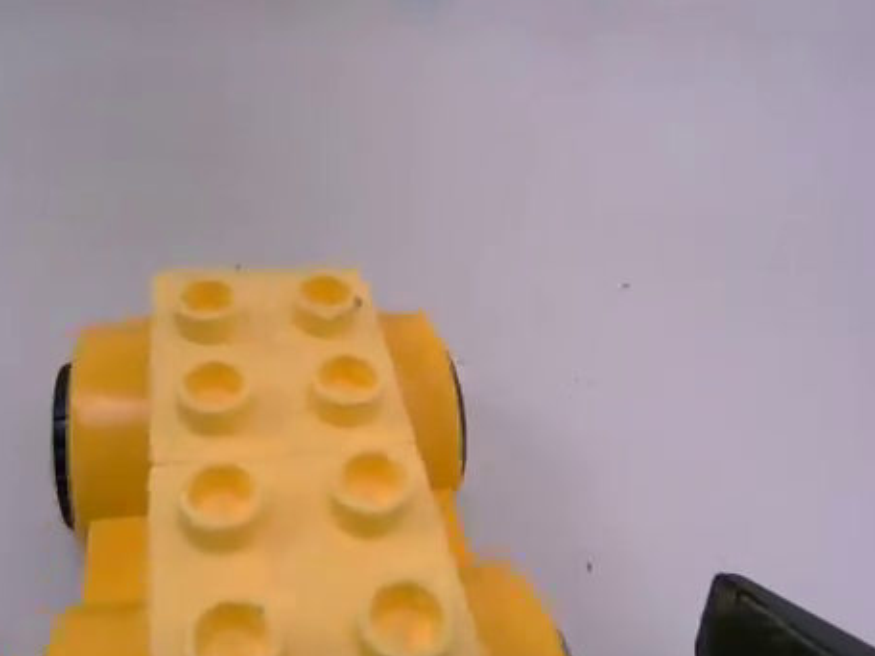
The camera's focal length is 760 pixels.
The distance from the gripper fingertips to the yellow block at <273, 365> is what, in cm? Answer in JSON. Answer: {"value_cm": 3.3}
